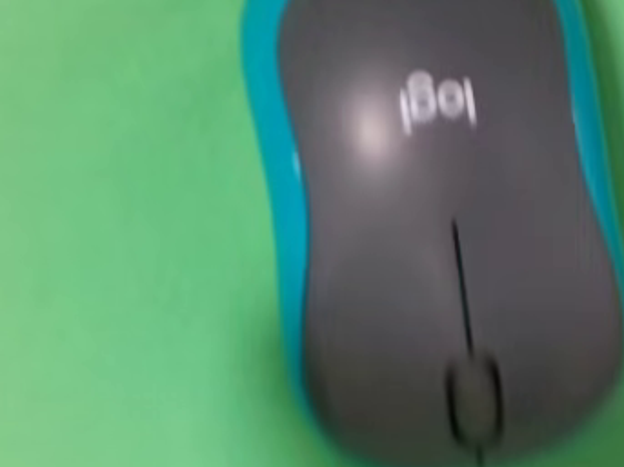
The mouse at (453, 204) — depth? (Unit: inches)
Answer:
6.4 inches.
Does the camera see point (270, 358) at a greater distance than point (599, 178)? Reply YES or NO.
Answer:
YES
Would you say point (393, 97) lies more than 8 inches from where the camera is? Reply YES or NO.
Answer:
NO
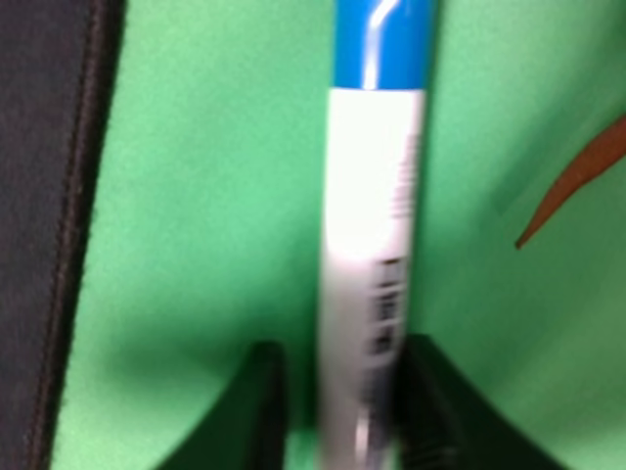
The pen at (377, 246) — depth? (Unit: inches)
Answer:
3.8 inches.
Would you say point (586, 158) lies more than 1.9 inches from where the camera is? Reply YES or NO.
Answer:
YES
